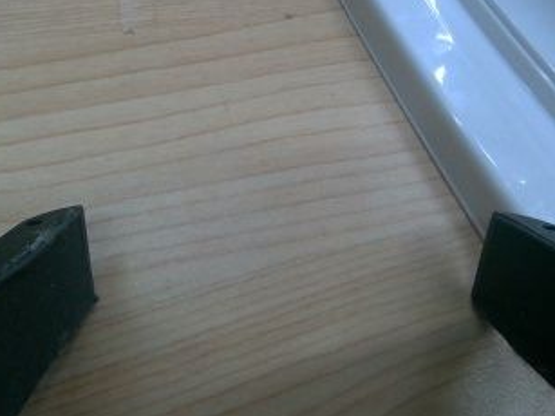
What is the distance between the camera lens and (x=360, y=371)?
3.64 inches

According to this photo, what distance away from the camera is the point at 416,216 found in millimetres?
110

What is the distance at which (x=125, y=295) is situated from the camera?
0.095 m

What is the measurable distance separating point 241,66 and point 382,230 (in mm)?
69

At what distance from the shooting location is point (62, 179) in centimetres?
10.6

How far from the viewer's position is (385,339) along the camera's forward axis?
0.315 ft

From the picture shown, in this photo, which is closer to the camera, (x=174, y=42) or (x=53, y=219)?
(x=53, y=219)

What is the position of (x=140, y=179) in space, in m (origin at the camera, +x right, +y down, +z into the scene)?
(-0.039, -0.008, 0.108)

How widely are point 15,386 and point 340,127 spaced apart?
0.334 feet

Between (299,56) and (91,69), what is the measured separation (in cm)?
6.8

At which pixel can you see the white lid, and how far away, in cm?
(496, 102), 12.4 cm

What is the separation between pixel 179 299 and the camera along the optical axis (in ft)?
0.314

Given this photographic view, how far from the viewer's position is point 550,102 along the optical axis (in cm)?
12.9

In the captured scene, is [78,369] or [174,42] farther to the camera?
[174,42]

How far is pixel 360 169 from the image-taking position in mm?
115

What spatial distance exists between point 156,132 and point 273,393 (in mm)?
78

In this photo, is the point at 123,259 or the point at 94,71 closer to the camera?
the point at 123,259

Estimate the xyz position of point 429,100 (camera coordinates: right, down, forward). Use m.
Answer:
(0.045, -0.032, 0.122)
